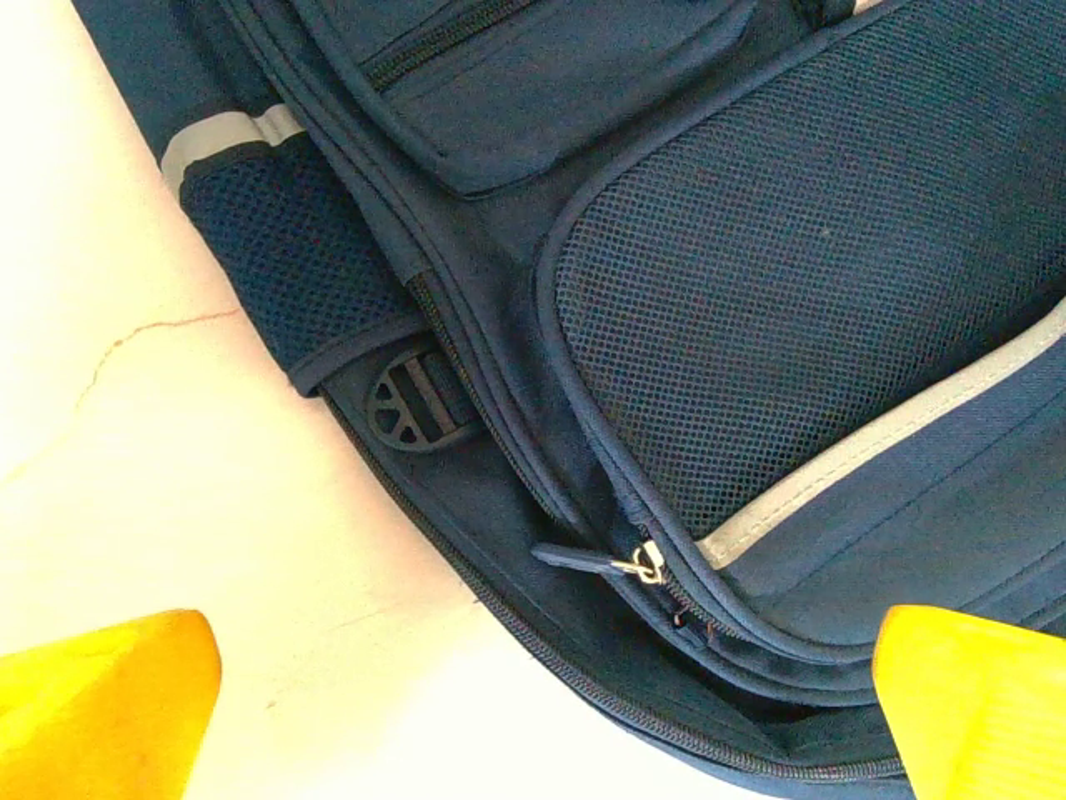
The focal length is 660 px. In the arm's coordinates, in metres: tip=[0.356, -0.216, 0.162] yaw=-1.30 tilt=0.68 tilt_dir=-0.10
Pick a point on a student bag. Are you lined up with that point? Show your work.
Student bag: pixel (800, 300)
Going straight down, the gripper lands at: (432, 569)
Gap right in the picture ≈ 0.091 m
Gap up in the picture ≈ 0.075 m
Picture right, in the arm's axes = (cos(yaw), sin(yaw)) = (cos(-1.30), sin(-1.30)) = (0.267, -0.964)
Picture up, in the arm's axes = (-sin(yaw), cos(yaw)) = (0.964, 0.267)
Move = gap right * picture right + gap up * picture up = 0.091 * (0.267, -0.964) + 0.075 * (0.964, 0.267) = (0.097, -0.068) m
Goal = tip + move = (0.356, -0.216) + (0.097, -0.068) = (0.453, -0.284) m
Length of the move = sqrt(0.097^2 + (-0.068)^2) = 0.118 m
Lined up (within 0.02 m)? 0.118 >= 0.02, so no
